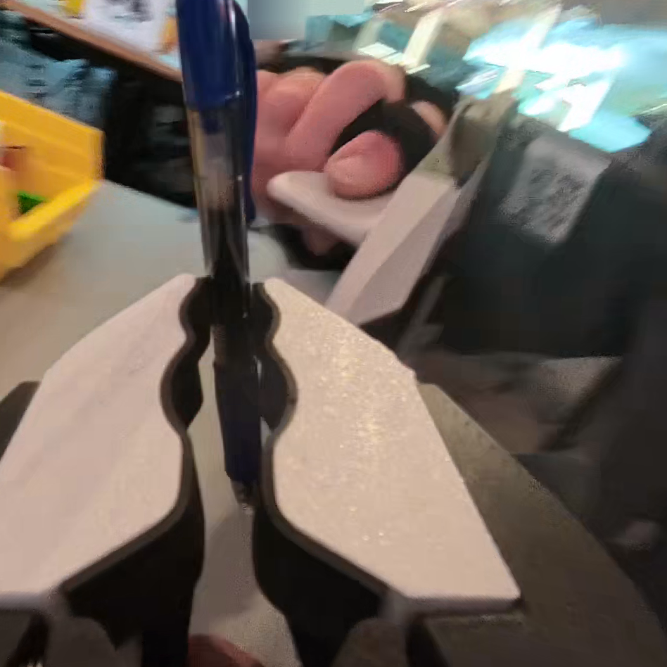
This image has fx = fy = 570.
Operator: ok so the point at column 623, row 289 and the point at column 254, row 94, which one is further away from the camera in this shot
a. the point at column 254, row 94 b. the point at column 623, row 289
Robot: b
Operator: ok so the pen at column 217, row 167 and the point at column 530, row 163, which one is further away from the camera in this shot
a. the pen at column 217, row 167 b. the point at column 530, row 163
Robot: b
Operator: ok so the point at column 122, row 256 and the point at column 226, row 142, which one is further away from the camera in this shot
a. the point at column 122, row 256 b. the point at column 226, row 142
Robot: a
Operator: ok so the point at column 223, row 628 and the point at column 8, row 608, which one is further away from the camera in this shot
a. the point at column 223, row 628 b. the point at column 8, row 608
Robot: a
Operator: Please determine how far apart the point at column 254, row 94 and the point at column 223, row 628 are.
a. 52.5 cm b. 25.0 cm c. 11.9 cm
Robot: b
